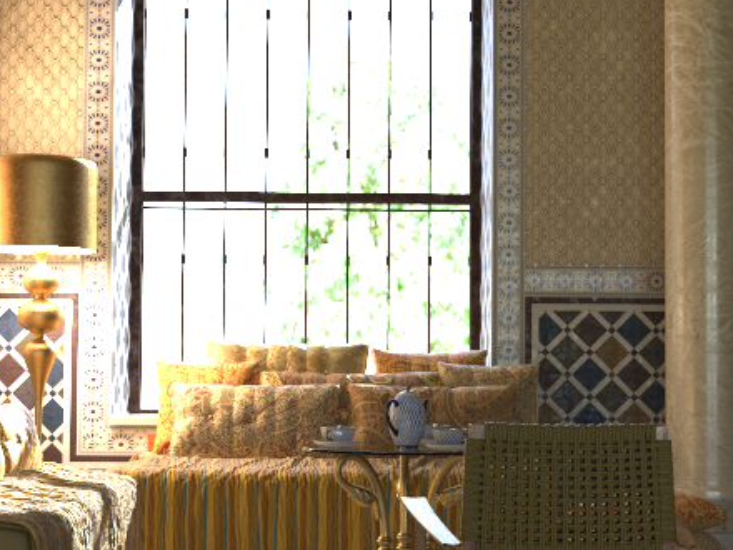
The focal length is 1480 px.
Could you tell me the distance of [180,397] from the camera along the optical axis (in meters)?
10.1

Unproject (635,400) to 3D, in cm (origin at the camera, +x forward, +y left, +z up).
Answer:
(1087, -199, -93)

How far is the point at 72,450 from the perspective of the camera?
1080cm

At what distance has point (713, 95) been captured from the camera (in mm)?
10097

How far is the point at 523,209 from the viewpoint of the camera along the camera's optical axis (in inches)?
431

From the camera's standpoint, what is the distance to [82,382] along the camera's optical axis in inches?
427

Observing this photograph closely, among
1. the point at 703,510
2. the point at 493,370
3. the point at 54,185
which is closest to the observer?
the point at 703,510

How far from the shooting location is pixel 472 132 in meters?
12.0

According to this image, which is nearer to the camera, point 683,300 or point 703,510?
point 703,510

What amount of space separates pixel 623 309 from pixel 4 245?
4.47 metres

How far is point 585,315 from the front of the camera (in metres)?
10.9

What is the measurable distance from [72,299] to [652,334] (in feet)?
14.1

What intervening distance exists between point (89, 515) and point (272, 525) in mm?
2332

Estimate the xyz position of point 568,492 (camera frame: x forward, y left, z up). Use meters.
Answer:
(4.43, -0.61, -0.66)

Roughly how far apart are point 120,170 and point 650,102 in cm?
404

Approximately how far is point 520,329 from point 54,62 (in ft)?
13.1

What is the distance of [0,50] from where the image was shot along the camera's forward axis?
36.1ft

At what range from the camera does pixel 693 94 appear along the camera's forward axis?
1014 centimetres

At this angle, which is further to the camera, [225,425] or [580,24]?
[580,24]

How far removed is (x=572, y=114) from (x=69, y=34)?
3.79 meters

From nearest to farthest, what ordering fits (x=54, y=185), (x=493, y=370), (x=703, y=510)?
(x=703, y=510)
(x=54, y=185)
(x=493, y=370)

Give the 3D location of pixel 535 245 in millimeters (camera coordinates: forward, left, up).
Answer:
(10949, -1256, 215)

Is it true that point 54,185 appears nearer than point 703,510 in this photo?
No
